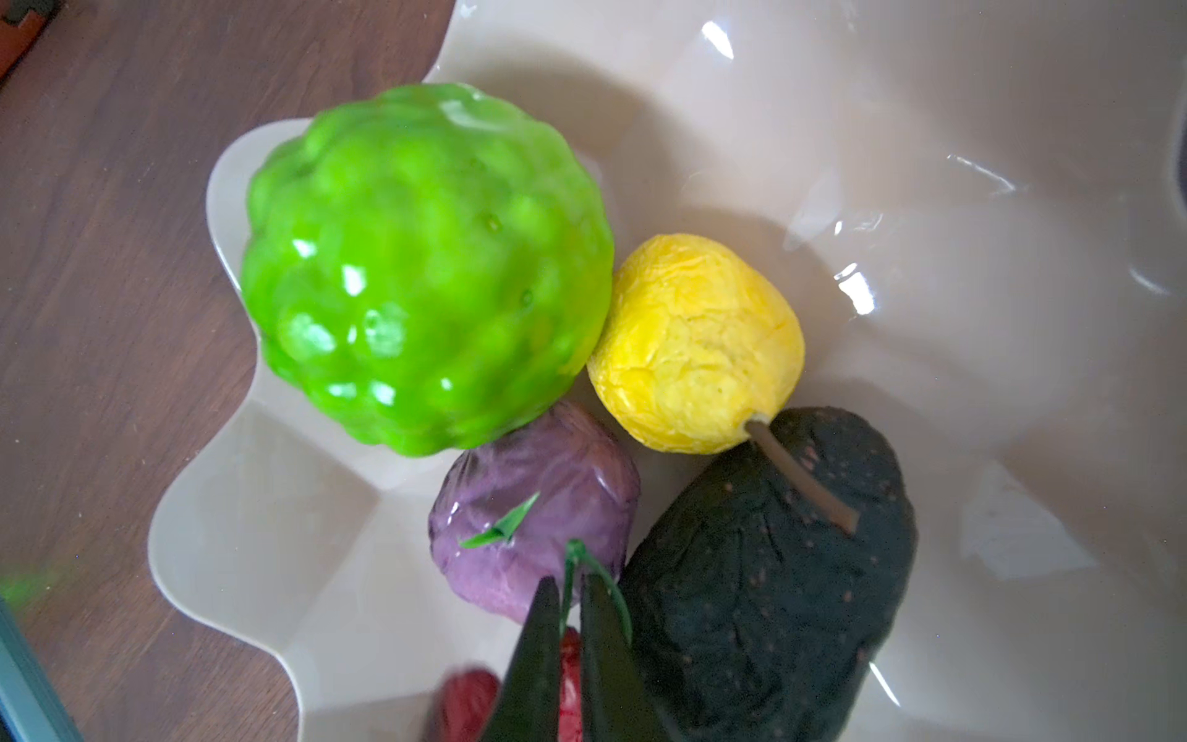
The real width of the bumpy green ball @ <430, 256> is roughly 2.9 in.
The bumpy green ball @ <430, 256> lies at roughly 2.8 in from the camera.
